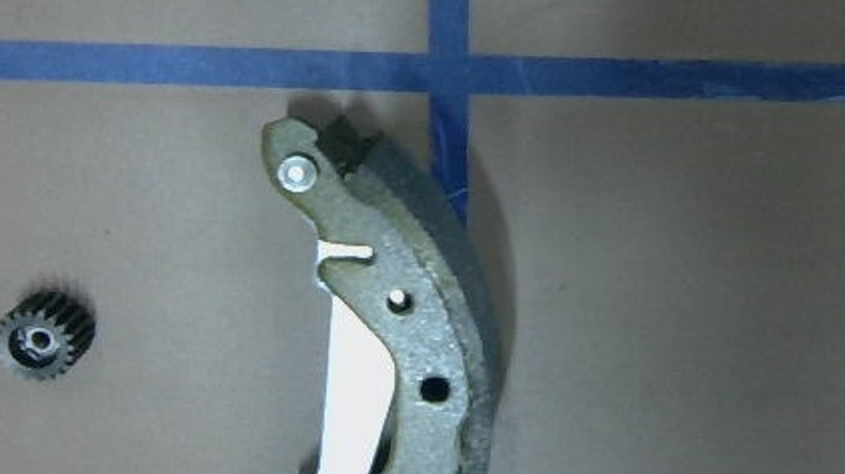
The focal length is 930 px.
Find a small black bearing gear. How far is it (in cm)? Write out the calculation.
Location: (47, 333)
Edges: (11, 368), (77, 302)
Span in pixels = sqrt((77 - 11)^2 + (368 - 302)^2) = 93 px
Physical span: about 2.3 cm
Distance = focal length * physical span / span in pixels = 930 * 2.3 / 93 = 23.0 cm
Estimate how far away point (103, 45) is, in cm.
23.0
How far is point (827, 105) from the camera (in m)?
0.238
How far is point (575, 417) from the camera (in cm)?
26.3
